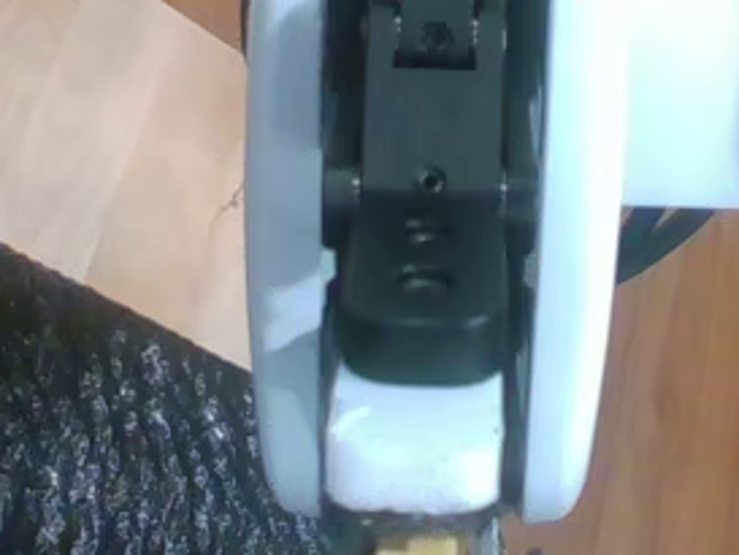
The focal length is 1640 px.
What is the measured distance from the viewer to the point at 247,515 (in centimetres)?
55.7

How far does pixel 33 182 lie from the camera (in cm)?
66.4

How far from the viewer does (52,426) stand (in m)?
0.52

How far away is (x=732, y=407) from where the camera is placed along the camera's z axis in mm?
2144

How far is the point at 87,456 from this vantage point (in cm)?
52.8

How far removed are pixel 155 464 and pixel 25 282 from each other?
0.07 meters

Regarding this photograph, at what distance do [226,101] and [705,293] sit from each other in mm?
1545

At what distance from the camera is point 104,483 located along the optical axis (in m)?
0.53

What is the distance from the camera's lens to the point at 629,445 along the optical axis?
201.1cm

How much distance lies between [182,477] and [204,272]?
16.6cm

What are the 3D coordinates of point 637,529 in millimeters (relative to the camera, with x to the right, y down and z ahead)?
(323, 303, 1978)

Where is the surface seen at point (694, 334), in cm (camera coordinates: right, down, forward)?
(42.5, 7.5, 214.3)

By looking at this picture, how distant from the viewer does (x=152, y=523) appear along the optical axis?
1.756 feet

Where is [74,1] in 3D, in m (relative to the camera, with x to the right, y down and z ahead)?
(-0.123, -0.116, 0.697)

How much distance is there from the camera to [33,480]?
51.5cm
